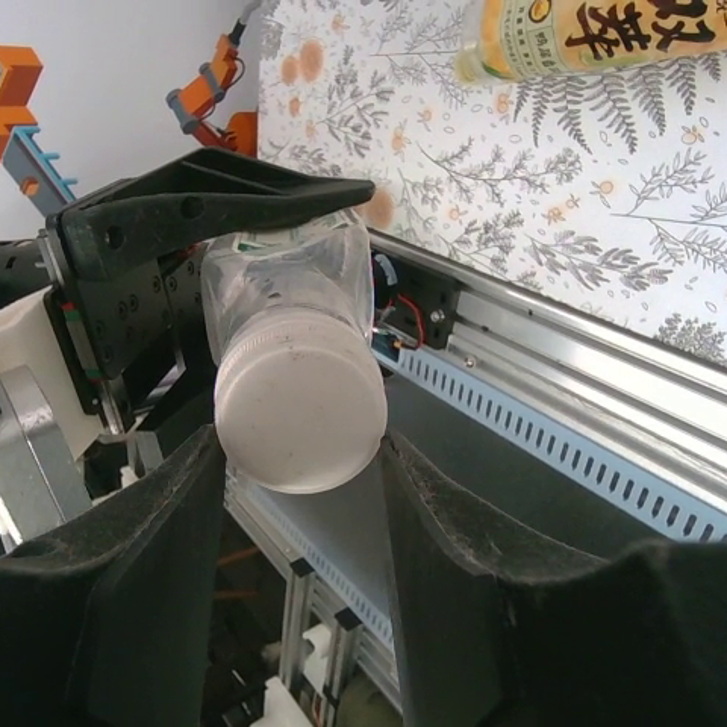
**Suppose you list the objects from nearest to farthest relative to the camera. Is the cap located at 299,397 listed earlier than the yellow-label bottle located at 518,38?
Options: yes | no**
yes

**To pass between the yellow-label bottle located at 518,38 and the cap located at 299,397 without going around either, which side of the cap located at 299,397 should the fingers skim past, right or left?
Options: right | left**
right

**When painting this scene from back to front, would the cap located at 299,397 be painted before the yellow-label bottle located at 518,38?
Options: yes | no**
no

**If the yellow-label bottle located at 518,38 and the cap located at 299,397 swapped places, which one would move rightward in the picture, the yellow-label bottle located at 518,38 or the cap located at 299,397?
Options: the yellow-label bottle | the cap**
the cap

